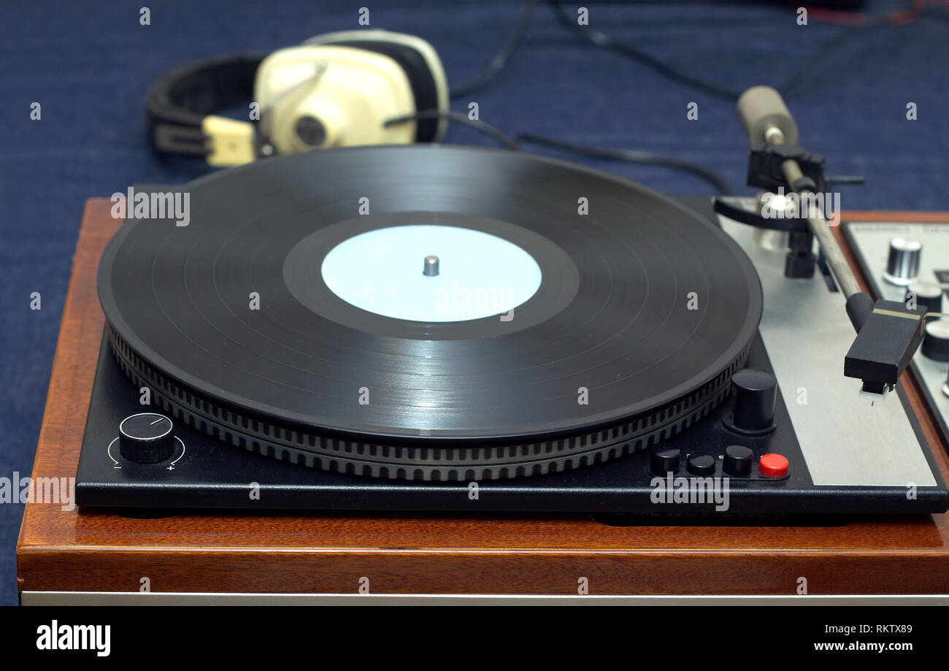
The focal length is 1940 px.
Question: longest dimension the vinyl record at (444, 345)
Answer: Around 28.7 cm.

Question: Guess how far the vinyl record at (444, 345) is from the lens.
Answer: Around 82.6 cm.

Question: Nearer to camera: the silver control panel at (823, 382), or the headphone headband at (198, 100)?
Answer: The silver control panel.

